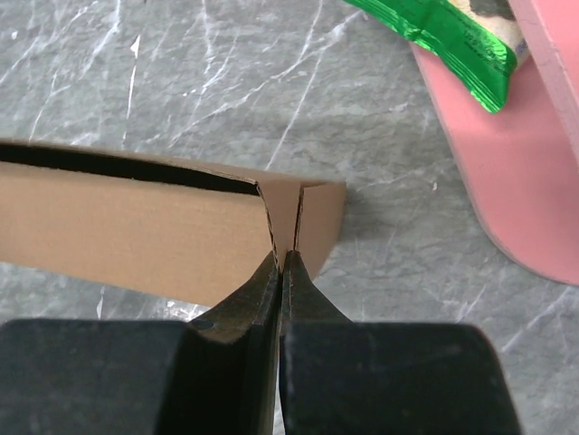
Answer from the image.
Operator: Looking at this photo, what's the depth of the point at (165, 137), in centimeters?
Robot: It's about 39.3cm away.
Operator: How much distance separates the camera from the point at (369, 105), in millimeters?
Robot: It's 352mm away.
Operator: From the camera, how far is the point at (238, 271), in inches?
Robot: Looks like 6.6in.
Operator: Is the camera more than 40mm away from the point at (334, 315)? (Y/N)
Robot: Y
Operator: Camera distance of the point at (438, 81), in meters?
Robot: It's about 0.312m away.
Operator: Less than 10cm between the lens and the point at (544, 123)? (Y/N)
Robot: N
